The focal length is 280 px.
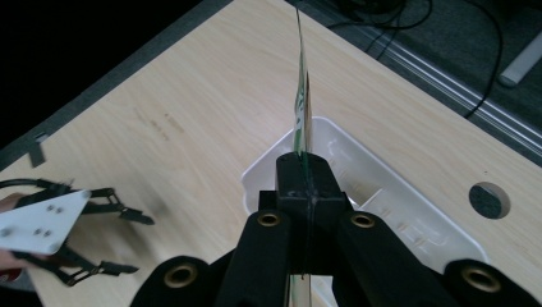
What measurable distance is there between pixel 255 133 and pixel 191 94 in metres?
0.138

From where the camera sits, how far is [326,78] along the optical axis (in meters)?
0.457

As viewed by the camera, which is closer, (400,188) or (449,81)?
(400,188)

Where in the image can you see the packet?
(302, 101)

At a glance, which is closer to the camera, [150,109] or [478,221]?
[478,221]

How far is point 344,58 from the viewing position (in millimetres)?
469

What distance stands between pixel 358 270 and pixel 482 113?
132.8 centimetres

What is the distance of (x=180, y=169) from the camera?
42.2cm

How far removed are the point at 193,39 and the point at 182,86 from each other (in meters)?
0.106

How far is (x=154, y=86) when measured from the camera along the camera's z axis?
1.599ft

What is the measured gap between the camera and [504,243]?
341 millimetres

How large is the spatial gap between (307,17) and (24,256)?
52.6 centimetres

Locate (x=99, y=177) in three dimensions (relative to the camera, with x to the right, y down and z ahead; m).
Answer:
(-0.268, 0.037, 0.432)

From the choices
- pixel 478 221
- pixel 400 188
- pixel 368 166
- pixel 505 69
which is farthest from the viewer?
pixel 505 69

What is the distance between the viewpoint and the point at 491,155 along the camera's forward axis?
1.256 feet

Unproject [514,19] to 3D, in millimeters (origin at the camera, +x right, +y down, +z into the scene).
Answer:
(1098, -601, 1246)

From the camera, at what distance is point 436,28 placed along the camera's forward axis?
1.275m

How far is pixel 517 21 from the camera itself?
1242mm
